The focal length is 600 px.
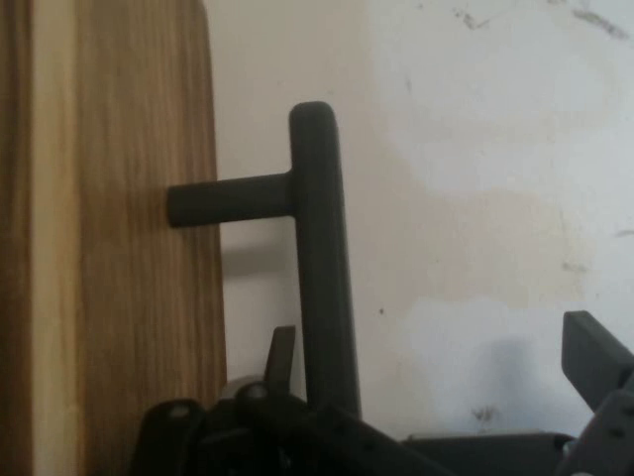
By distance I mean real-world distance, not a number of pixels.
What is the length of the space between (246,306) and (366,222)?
0.060 m

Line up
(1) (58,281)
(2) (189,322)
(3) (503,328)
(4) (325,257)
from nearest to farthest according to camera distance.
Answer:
(1) (58,281) → (4) (325,257) → (2) (189,322) → (3) (503,328)

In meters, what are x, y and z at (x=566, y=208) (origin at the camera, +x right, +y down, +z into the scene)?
(0.096, -0.011, 0.232)

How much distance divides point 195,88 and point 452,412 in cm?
15.7

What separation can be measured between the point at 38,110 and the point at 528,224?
0.584 ft

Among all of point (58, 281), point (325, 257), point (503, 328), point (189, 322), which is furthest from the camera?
point (503, 328)

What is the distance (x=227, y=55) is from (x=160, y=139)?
91 millimetres

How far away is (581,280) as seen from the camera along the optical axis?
0.228 metres

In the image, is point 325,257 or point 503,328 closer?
point 325,257

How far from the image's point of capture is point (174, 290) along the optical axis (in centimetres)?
18.5

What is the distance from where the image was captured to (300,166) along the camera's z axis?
0.574ft

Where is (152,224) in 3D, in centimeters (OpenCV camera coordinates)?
(-4.7, -0.4, 17.1)

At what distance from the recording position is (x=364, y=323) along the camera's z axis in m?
0.237

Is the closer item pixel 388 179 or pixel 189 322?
pixel 189 322

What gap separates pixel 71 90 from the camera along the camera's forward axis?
0.132 meters

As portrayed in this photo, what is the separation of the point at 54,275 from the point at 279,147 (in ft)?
0.470

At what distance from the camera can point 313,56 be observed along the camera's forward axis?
256 millimetres

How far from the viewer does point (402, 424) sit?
0.230 metres

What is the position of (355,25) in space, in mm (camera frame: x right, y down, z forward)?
(16, -90, 256)

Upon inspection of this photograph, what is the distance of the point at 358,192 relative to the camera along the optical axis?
245mm

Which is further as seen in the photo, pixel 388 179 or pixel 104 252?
pixel 388 179

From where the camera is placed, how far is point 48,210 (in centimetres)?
12.3

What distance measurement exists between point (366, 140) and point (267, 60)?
2.20 inches
